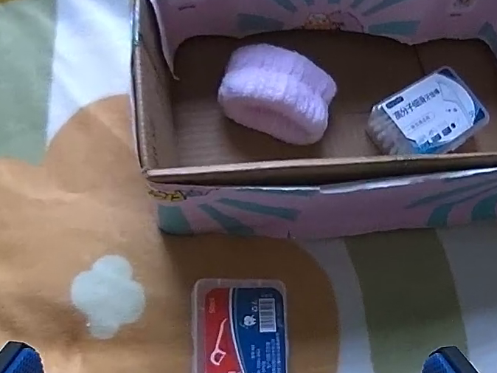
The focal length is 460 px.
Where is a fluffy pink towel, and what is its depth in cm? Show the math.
Position in the image: (272, 89)
Endpoints: (225, 71), (328, 111)
Apparent span = √((328 − 225)² + (111 − 71)²) = 110 px
Physical span ≈ 7.4 cm
Depth = focal length × physical span / apparent span = 460 × 7.4 / 110 = 30.9 cm
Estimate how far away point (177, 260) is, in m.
0.286
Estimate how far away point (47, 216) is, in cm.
28.2
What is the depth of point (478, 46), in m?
0.359
